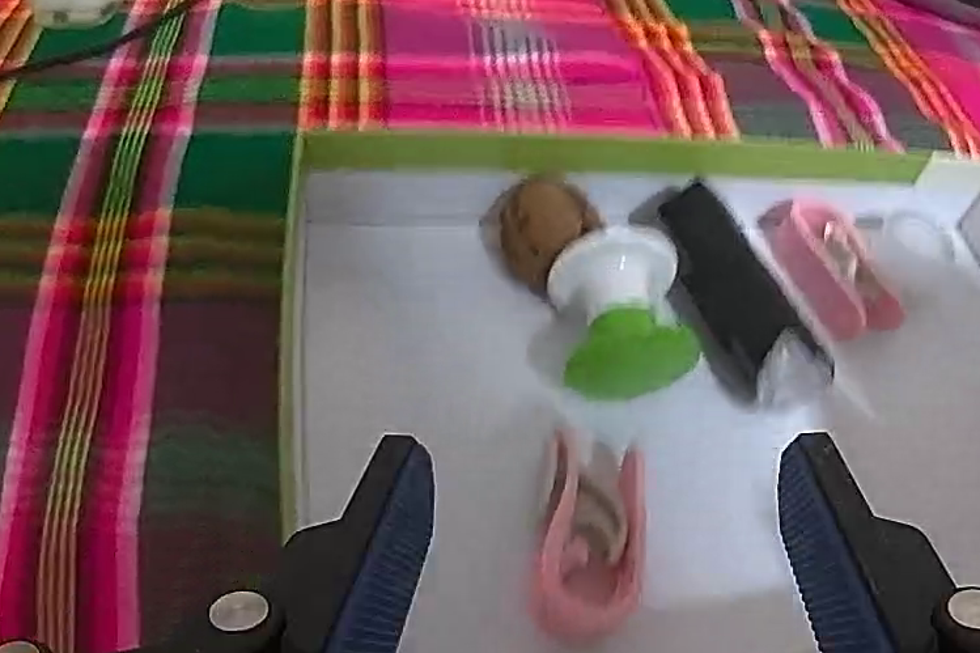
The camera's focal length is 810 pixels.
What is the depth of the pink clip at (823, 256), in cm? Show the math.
Physical size ≈ 4.7 cm
Edges: (790, 200), (867, 330)
Size in pixels = √((867 − 790)² + (330 − 200)²) = 151 px
Depth = focal length × physical size / size in pixels = 810 × 4.7 / 151 = 25.2 cm
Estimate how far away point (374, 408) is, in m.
0.187
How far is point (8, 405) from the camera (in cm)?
15.9
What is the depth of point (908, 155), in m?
0.257
